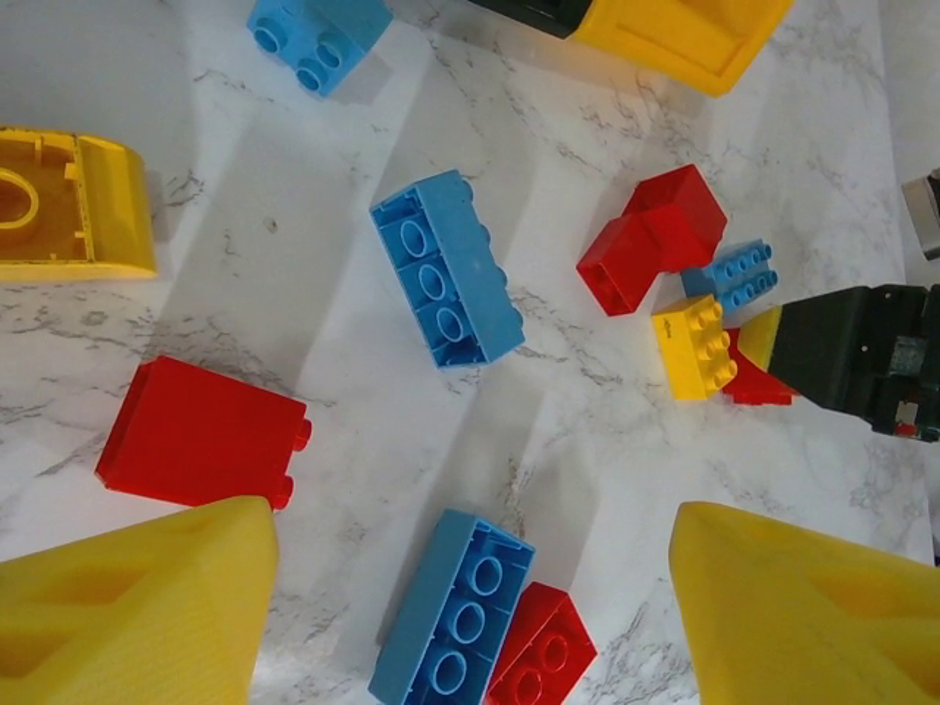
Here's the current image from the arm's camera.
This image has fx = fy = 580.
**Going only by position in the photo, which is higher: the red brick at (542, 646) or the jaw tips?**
the jaw tips

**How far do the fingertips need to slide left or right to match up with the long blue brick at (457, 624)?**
left 0.2 in

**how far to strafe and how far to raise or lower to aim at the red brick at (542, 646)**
right 1.0 in, down 4.8 in

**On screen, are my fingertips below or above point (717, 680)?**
above

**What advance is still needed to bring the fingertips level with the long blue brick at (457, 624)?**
roughly 2.1 in

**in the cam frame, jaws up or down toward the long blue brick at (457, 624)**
down

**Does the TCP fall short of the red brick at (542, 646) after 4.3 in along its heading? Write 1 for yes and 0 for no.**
0

